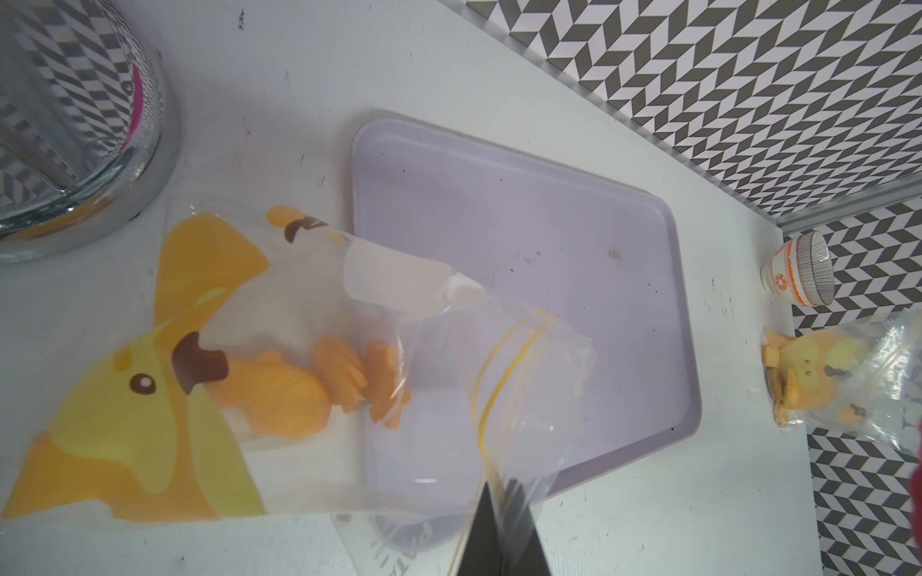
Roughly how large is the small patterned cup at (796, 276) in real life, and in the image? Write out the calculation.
Physical size ≈ 10.7 cm
Edges: (788, 241), (804, 306)
Size in the image = √((804 - 788)² + (306 - 241)²) = 67 px
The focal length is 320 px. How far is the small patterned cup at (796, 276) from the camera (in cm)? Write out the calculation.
Distance from the camera = focal length × physical size / size in the image = 320 × 10.7 / 67 = 51.1 cm
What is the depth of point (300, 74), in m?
0.22
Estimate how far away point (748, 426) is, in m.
0.49
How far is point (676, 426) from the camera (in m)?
0.39
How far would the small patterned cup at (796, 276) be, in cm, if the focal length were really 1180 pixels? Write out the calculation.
Distance from the camera = focal length × physical size / size in the image = 1180 × 10.7 / 67 = 188.4 cm
